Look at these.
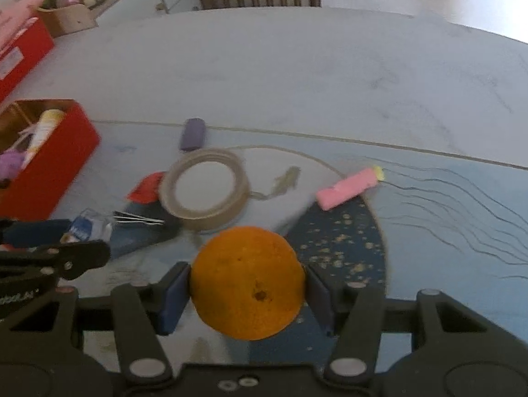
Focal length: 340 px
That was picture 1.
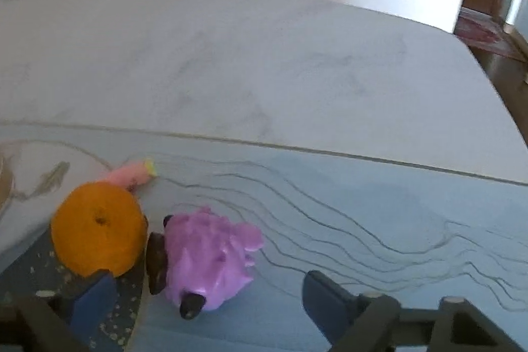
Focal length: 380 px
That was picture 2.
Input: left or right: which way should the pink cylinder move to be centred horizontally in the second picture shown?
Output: right
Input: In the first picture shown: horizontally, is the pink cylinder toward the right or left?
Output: right
